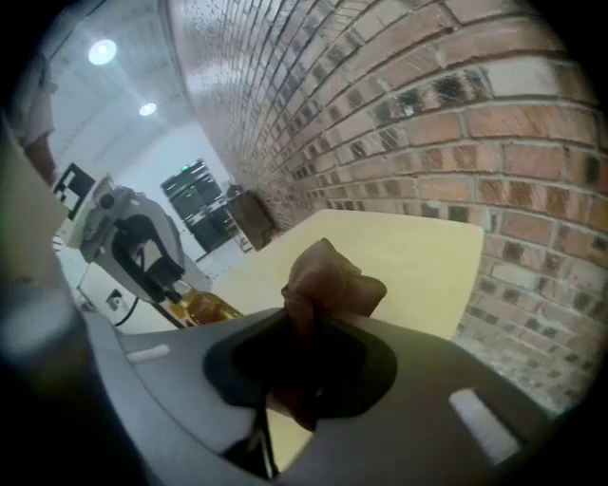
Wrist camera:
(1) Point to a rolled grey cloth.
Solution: I can't answer that: there isn't a rolled grey cloth in the photo.
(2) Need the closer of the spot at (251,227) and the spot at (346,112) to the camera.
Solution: The spot at (346,112).
